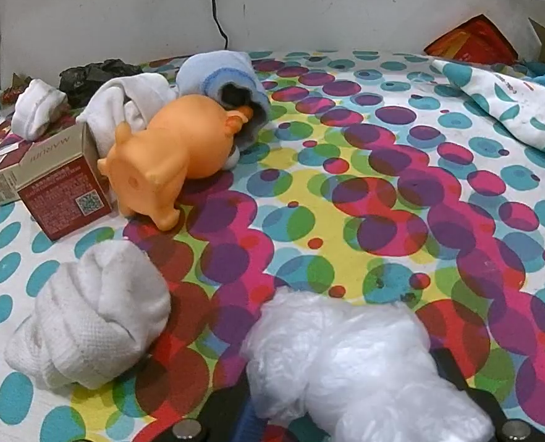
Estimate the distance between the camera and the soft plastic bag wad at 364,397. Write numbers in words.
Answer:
seven centimetres
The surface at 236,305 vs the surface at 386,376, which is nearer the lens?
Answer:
the surface at 386,376
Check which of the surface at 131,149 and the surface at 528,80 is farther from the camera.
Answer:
the surface at 528,80
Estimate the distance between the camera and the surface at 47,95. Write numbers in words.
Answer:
thirty centimetres
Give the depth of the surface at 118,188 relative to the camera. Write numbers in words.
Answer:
nineteen centimetres
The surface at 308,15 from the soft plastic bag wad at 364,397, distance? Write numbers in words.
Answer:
thirty-six centimetres
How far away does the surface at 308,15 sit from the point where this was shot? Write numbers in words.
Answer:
thirty-four centimetres
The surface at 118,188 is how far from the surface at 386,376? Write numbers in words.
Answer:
sixteen centimetres
